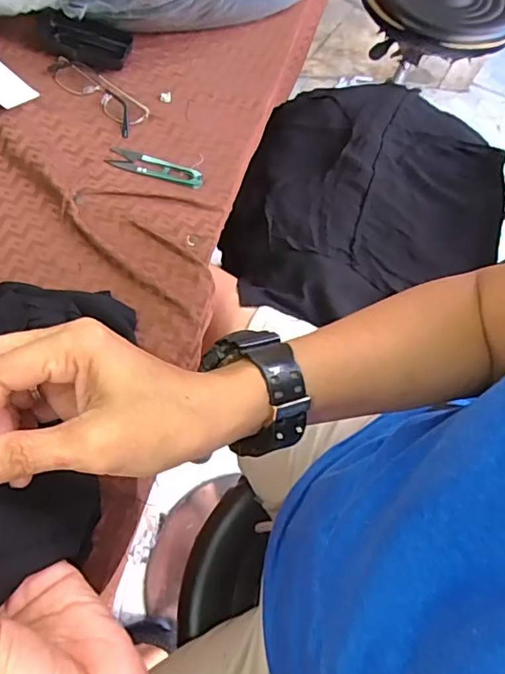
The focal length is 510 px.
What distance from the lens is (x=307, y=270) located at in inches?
23.97

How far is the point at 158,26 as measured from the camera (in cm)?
56.4

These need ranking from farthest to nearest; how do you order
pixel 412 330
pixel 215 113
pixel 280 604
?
pixel 215 113
pixel 280 604
pixel 412 330

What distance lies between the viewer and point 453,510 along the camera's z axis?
0.953 ft

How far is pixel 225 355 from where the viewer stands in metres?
0.30

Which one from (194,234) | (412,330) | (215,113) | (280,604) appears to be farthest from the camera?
(215,113)

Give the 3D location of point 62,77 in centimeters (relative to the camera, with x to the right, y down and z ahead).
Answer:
(-21.8, -29.9, 53.1)

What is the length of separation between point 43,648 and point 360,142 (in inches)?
26.09

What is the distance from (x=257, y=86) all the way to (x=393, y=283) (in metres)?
0.28

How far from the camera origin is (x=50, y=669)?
20.0 centimetres

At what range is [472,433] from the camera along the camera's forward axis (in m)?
0.29

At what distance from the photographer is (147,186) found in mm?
492

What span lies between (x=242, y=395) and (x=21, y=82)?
454 mm

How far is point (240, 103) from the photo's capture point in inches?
22.05

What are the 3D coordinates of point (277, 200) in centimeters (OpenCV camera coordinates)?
(3.0, -18.1, 65.7)

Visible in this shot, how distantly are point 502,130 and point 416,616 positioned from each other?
161.3 centimetres

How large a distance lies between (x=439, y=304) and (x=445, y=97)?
57.36 inches

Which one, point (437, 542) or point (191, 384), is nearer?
point (191, 384)

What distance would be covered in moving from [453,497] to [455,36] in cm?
95.8

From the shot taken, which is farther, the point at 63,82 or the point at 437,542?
the point at 63,82

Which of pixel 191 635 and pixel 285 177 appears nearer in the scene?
pixel 191 635

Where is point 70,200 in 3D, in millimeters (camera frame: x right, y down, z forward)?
(-175, -132, 458)

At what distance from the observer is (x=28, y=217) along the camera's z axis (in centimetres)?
45.8
